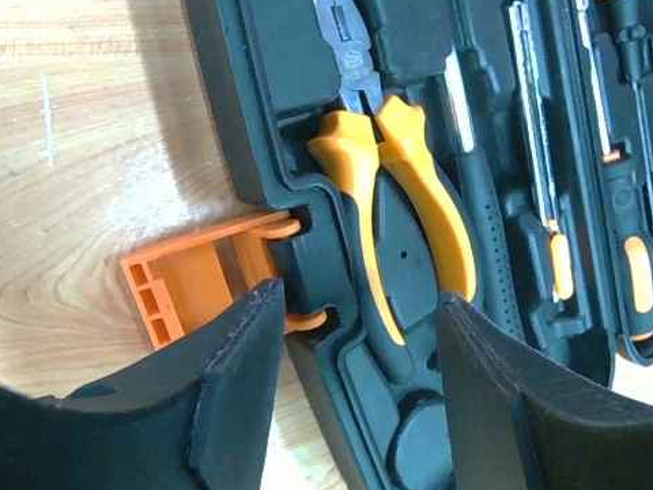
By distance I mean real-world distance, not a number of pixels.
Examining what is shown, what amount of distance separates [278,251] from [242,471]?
2.39 inches

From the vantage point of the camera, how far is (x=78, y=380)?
0.150m

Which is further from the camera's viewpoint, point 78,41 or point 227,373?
point 78,41

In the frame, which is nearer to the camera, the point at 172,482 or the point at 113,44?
the point at 172,482

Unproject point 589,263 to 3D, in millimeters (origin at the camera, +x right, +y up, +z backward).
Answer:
(116, -8, -227)

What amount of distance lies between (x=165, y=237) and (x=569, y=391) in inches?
4.73

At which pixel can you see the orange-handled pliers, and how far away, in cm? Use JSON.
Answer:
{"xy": [425, 191], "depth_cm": 17.9}

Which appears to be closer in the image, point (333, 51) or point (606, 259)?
point (333, 51)

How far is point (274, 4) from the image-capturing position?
0.142 m

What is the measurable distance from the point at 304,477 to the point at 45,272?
0.112 meters

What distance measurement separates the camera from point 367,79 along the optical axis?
0.165 metres

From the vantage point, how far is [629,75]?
9.77 inches

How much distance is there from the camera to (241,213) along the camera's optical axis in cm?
17.2

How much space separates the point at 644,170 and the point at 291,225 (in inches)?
8.26

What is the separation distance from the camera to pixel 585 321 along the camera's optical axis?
235 mm

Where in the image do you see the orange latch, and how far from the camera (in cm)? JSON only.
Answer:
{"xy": [184, 287], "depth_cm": 15.9}

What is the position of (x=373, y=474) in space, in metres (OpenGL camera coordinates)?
(0.015, -0.072, -0.168)

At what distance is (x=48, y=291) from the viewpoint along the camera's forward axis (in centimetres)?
14.4

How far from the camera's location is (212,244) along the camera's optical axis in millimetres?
163
